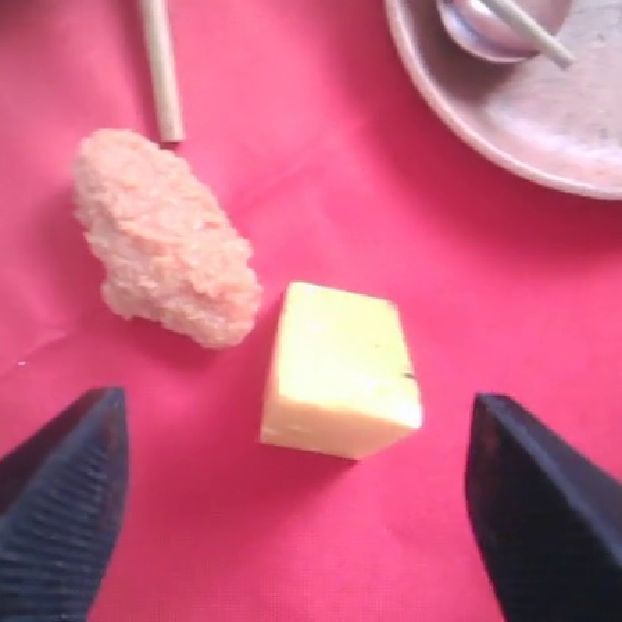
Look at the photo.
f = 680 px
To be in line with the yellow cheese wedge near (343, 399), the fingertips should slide 0.8 cm right.
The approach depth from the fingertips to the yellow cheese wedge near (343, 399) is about 3.1 cm.
